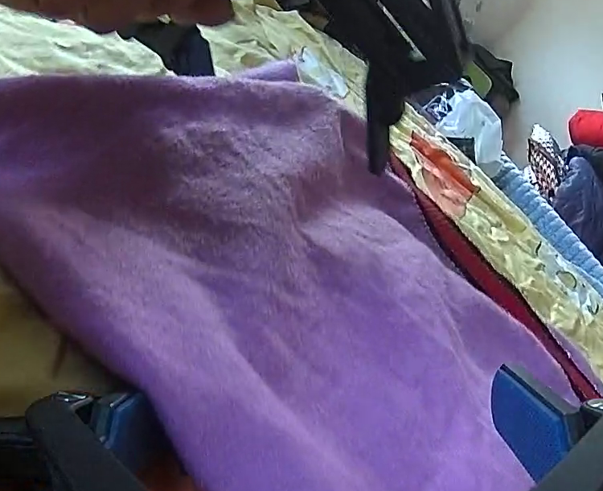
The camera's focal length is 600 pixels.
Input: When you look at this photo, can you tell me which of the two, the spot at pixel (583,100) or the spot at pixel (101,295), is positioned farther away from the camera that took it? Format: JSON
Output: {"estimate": "spot at pixel (583,100)"}
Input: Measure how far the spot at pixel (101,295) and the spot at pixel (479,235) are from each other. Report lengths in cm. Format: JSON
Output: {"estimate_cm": 38.7}
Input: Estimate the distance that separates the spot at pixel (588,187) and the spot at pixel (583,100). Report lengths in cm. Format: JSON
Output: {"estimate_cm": 112.1}
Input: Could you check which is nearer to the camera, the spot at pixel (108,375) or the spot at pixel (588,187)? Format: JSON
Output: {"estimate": "spot at pixel (108,375)"}
